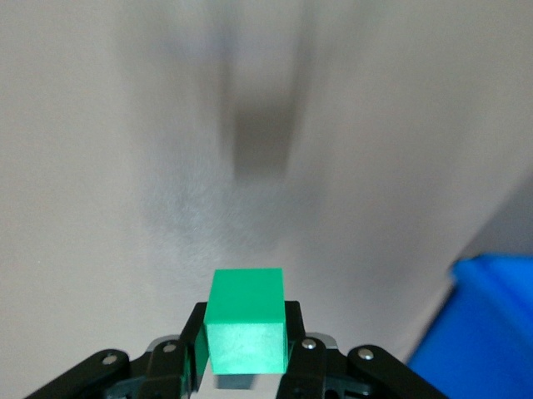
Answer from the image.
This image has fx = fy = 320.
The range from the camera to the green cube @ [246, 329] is 14 cm.
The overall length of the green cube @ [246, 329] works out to 5 cm.
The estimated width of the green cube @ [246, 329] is 3 cm.
